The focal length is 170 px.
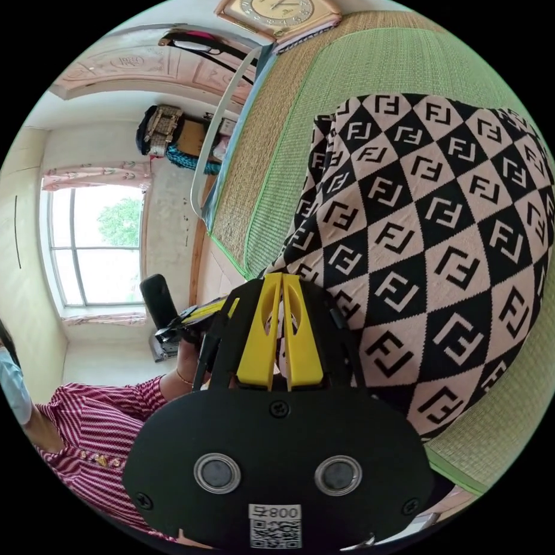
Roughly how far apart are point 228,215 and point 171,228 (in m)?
2.49

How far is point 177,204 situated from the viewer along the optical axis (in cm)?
221.9

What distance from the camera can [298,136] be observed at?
0.28 m

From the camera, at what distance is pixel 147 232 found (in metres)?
2.17

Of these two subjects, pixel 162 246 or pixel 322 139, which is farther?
pixel 162 246

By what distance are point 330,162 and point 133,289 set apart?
374.2 cm

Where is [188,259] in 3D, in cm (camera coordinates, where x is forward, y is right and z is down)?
(279.2, -163.4, -32.2)

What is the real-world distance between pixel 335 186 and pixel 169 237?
2984 millimetres

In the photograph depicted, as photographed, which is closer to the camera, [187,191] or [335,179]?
[335,179]

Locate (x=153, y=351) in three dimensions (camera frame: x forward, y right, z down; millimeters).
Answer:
(2763, -2637, 1551)

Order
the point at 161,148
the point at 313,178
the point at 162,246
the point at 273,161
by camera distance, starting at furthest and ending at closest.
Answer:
the point at 162,246, the point at 161,148, the point at 273,161, the point at 313,178

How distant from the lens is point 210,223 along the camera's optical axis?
653 mm

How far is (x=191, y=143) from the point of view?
1.41 metres

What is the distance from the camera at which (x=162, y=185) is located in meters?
1.94

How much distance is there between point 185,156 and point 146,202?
100.4cm

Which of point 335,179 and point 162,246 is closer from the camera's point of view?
point 335,179

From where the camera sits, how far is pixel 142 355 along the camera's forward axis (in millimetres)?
2709

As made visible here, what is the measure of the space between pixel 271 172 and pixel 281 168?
0.04 m

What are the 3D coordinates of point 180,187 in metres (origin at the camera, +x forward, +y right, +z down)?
(2.100, -1.499, -1.380)

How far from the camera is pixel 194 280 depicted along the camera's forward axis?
305.1 cm

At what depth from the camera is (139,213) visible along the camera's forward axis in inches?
78.49

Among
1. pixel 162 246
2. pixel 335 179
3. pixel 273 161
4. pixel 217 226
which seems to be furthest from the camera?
pixel 162 246

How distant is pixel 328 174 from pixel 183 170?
9.110 feet
